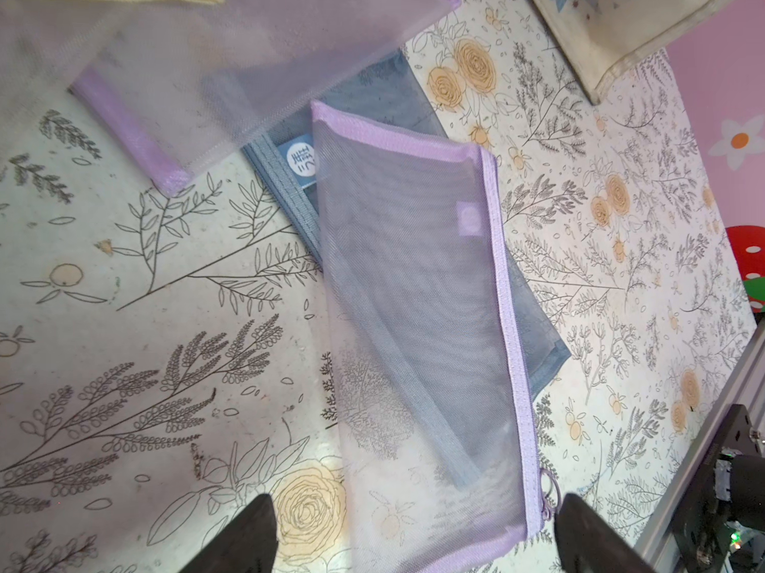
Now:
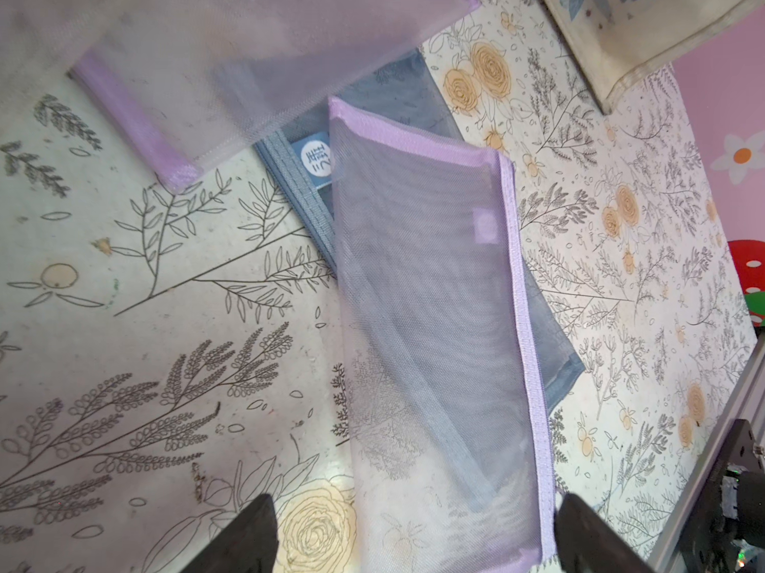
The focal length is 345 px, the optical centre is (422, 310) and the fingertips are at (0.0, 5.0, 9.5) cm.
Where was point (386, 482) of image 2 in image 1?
[374, 462]
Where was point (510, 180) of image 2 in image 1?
[492, 173]
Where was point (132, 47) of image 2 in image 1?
[127, 62]
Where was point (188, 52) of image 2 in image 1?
[179, 63]
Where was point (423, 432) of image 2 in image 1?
[410, 416]
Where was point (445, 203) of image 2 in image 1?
[428, 198]
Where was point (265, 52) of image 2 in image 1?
[251, 60]
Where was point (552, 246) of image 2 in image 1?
[539, 237]
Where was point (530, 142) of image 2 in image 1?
[516, 135]
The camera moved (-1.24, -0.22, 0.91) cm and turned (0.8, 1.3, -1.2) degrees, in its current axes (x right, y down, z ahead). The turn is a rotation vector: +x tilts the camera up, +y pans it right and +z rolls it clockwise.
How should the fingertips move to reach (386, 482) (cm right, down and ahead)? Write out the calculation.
Same point in image 1: (374, 462)
Lens distortion: small
Without the rotation = (374, 462) rotated by (-0.8, -1.3, 1.2) degrees = (362, 467)
Parallax in x = 362 - 386 = -24 px
Pixels from centre = 362 - 422 = -60 px
Depth = (focal length * move right - pixels from centre * move ahead) / parallax = (345 * (-1.24) - (-60) * 0.91) / (-24) = (-427.8 - (-54.6)) / (-24) = -373.2 / (-24) = 15.5 cm
Right of the camera ≈ -1.6 cm
Down from the camera ≈ 7.2 cm
Offset = (right, down, depth) - fingertips = (-1.6, 7.2, 15.5) - (0.0, 5.0, 9.5) = (-1.6, 2.2, 6.0) cm
Is that point where the fingertips would close? no
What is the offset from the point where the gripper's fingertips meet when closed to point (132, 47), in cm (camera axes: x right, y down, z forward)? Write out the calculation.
Same point in image 1: (127, 62)
Lens distortion: small
Without the rotation = (127, 62) rotated by (-0.8, -1.3, 1.2) degrees = (122, 58)
Parallax in y = 58 - 47 = 11 px
Pixels from centre = 58 - 310 = -252 px
Depth = (focal length * move down - pixels from centre * move ahead) / parallax = (345 * (-0.22) - (-252) * 0.91) / 11 = (-75.9 - (-229.32)) / 11 = 153.42 / 11 = 13.9 cm
Right of the camera ≈ -11.7 cm
Down from the camera ≈ -10.0 cm
Offset = (right, down, depth) - fingertips = (-11.7, -10.0, 13.9) - (0.0, 5.0, 9.5) = (-11.7, -15.0, 4.4) cm
Is that point where the fingertips would close? no
